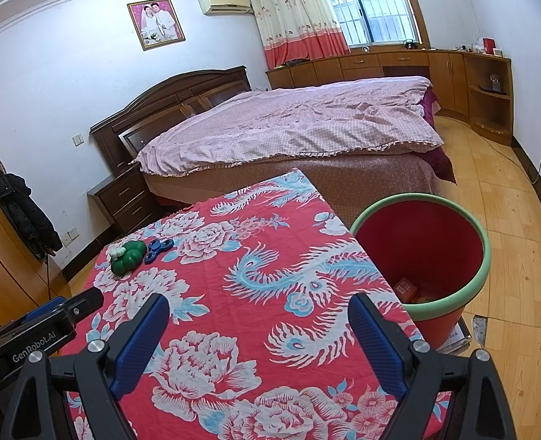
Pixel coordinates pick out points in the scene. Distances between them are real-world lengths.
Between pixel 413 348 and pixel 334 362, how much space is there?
16.6 cm

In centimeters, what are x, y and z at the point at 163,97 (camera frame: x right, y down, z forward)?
(-105.1, -123.1, 206.6)

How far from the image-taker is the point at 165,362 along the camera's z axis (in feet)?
0.815

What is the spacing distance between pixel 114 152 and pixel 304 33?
283.0 cm

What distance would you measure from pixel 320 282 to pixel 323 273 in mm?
14

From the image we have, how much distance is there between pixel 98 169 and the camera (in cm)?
173.0

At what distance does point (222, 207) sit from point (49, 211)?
1.902m

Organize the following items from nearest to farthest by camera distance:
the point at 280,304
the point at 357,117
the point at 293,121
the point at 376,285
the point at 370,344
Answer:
1. the point at 370,344
2. the point at 376,285
3. the point at 280,304
4. the point at 357,117
5. the point at 293,121

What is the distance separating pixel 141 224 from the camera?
1802mm

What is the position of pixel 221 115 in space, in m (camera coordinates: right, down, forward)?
(-0.431, -0.936, 2.026)

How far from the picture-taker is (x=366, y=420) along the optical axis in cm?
14.5

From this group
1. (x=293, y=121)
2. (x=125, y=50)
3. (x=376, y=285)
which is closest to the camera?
(x=376, y=285)

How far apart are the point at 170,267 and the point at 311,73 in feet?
10.807

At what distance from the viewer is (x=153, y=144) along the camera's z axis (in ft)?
5.913

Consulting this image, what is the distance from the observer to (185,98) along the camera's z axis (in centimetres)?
226.6

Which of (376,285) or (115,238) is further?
(115,238)

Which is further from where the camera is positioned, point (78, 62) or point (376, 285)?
point (78, 62)

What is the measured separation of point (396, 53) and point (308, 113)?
78.20 inches

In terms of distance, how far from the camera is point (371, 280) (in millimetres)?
269

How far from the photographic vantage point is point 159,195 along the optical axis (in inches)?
69.30

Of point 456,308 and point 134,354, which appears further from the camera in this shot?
point 456,308

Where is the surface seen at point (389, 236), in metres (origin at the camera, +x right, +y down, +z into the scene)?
(0.232, 0.031, 0.439)

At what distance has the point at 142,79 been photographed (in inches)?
73.85
